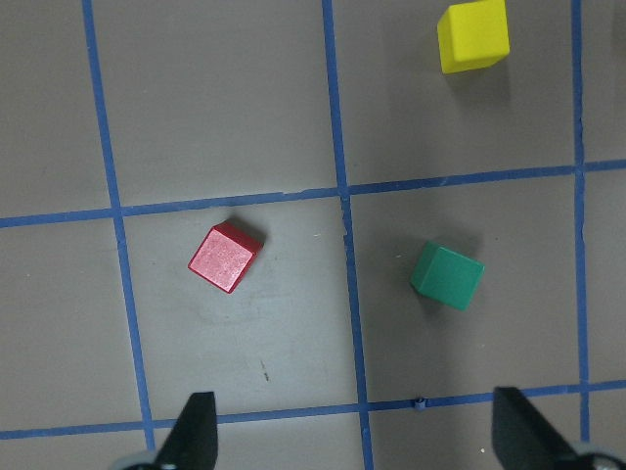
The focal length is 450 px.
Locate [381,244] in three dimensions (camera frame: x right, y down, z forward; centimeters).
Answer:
(7.0, 0.8, 47.7)

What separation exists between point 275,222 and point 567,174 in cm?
30.5

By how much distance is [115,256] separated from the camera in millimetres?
483

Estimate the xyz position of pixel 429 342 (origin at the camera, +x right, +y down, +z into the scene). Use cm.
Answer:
(12.3, 11.4, 48.9)

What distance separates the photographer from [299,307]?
0.487 meters

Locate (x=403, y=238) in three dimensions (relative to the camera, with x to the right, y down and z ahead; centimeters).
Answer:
(9.2, 0.2, 47.6)

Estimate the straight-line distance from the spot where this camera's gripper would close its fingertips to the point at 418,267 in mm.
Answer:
319

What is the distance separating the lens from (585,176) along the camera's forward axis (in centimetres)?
46.5

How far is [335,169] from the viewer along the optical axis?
1.535 feet

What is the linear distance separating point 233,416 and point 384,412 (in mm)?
168

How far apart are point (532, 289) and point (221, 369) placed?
345 mm

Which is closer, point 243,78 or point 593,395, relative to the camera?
point 243,78

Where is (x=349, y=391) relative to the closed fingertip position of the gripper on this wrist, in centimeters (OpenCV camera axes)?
(2.5, 11.2, 33.7)

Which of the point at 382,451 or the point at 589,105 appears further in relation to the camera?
the point at 382,451

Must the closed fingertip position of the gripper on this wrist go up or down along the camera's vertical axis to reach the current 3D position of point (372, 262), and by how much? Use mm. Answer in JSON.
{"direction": "up", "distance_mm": 30}

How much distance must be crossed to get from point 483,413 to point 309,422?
192 millimetres

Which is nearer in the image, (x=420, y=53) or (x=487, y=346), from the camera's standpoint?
(x=420, y=53)

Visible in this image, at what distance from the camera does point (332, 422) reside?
50.3cm

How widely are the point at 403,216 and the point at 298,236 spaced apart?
111 mm

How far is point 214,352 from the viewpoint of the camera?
0.495 m

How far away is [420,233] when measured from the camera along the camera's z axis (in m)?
0.475

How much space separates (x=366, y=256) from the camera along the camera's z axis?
0.479 m

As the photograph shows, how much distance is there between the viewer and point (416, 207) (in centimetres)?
47.1

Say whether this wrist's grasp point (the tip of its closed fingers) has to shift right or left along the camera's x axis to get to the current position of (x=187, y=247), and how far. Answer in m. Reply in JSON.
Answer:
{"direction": "left", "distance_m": 0.148}

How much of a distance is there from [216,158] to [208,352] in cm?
20.9
